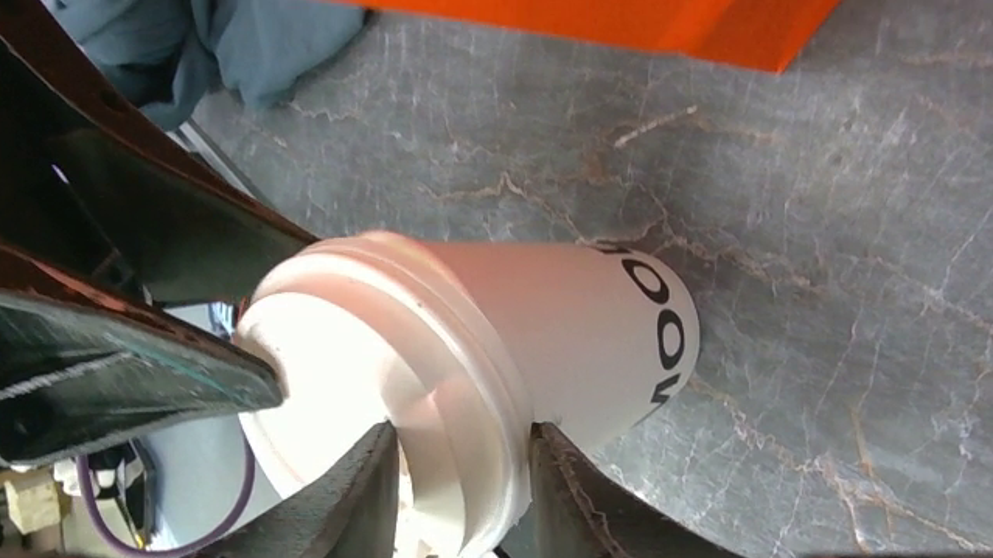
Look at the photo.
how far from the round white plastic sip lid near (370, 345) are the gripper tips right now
2.8 centimetres
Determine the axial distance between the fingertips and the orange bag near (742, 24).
8.5 centimetres
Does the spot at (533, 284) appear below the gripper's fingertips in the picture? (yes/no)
no
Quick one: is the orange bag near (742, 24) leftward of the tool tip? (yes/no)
no
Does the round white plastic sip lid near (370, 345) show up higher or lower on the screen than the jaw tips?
higher
